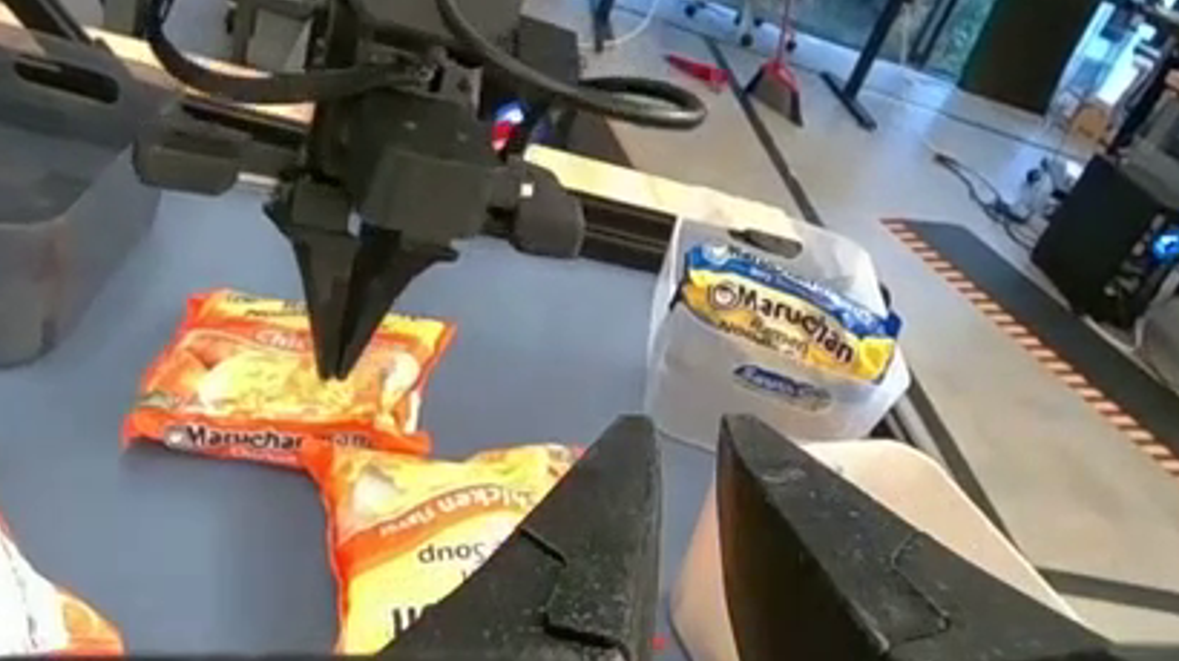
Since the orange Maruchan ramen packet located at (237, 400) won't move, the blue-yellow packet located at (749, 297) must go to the left in the image to meet it.
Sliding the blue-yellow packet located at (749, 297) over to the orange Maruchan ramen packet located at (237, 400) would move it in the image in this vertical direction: down.
